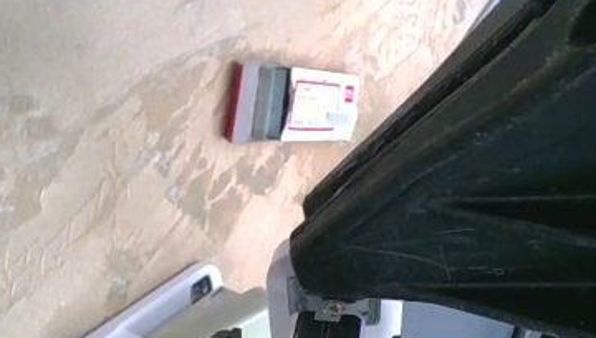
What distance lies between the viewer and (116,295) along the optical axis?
0.319 metres

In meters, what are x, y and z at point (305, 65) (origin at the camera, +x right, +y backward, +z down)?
(0.005, -0.399, -0.056)

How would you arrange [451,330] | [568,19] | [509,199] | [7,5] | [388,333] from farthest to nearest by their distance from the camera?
[451,330], [7,5], [388,333], [509,199], [568,19]

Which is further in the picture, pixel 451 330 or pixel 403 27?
pixel 451 330

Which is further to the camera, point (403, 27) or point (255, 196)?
point (403, 27)

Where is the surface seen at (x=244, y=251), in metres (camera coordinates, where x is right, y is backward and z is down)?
(-0.029, -0.389, 0.045)

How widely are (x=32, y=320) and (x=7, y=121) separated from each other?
80mm

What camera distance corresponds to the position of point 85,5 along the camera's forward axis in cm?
27.6

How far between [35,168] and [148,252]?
0.075 meters

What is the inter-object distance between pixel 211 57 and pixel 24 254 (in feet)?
0.397

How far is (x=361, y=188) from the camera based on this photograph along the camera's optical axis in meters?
0.126

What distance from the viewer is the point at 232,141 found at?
0.346 metres

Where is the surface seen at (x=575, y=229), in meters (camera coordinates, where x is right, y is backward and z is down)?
(0.045, -0.111, 0.010)

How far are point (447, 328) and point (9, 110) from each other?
0.513 metres

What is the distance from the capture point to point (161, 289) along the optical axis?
0.337 meters

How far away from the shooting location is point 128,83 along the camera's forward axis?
0.984 feet

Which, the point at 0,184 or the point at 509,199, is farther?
the point at 0,184

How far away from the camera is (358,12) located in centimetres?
43.0

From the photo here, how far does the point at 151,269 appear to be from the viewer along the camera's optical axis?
0.334m

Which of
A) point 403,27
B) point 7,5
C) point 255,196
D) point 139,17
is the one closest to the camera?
point 7,5

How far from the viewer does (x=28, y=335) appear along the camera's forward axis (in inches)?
11.22

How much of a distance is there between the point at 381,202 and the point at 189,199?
0.759ft

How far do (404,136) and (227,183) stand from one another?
0.248 meters
